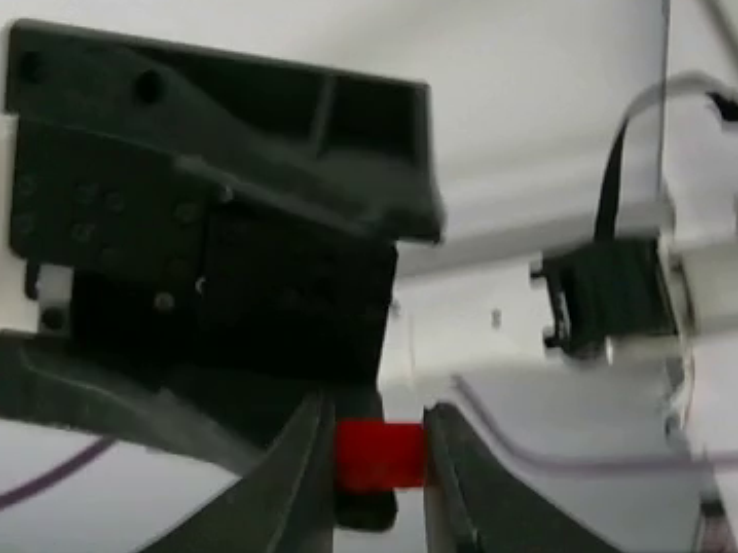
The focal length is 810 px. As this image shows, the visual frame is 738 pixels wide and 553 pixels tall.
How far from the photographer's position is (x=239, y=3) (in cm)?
75.3

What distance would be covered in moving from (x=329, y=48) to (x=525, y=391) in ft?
2.288

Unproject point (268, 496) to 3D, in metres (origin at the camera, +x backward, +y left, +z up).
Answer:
(-0.095, 0.012, -0.026)

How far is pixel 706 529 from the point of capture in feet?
2.968

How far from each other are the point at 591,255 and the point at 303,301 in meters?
0.344

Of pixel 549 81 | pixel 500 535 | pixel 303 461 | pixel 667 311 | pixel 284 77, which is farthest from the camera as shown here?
pixel 549 81

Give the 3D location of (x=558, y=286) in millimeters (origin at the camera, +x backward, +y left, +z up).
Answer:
(-522, -123, -7)

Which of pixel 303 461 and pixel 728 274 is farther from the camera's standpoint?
pixel 728 274

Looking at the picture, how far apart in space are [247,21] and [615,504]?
1240 mm

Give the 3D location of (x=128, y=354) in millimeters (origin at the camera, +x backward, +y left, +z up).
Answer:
(-213, 63, -21)

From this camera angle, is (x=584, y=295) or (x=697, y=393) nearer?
(x=584, y=295)

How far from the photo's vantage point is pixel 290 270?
20.9 cm

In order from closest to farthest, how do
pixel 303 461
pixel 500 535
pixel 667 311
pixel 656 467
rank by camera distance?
1. pixel 500 535
2. pixel 303 461
3. pixel 667 311
4. pixel 656 467

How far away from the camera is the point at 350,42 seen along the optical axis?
791mm

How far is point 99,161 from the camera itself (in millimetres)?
193

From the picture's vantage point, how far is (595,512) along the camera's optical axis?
1.619 m

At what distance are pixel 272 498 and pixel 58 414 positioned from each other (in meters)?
0.121

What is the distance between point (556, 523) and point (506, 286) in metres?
0.459

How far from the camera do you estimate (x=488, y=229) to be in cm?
100.6

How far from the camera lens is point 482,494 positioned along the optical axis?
0.311 ft

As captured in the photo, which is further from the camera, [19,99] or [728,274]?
[728,274]

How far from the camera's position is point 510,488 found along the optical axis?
9.8 cm

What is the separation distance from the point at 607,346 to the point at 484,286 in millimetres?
91
